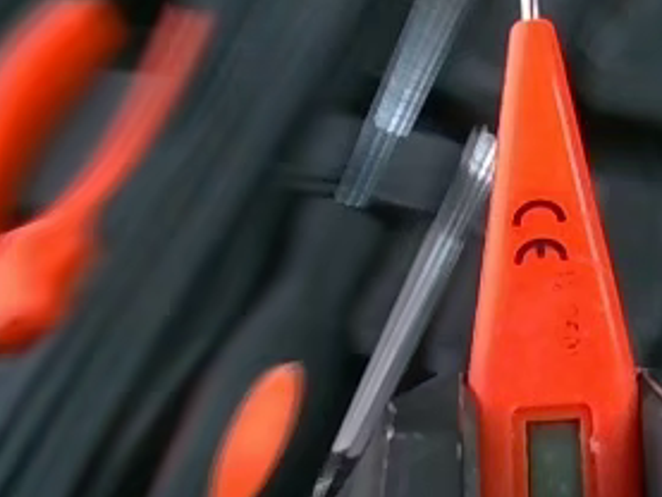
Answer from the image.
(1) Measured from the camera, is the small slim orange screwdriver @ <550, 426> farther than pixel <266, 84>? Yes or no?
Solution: no
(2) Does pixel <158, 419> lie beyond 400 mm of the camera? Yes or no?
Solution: no
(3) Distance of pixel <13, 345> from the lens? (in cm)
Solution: I'd estimate 18.6 cm.
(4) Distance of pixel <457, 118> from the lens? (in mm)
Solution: Its depth is about 195 mm.
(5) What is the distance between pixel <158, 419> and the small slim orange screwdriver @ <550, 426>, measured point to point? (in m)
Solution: About 0.098 m apart.
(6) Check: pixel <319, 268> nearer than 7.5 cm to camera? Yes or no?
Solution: no
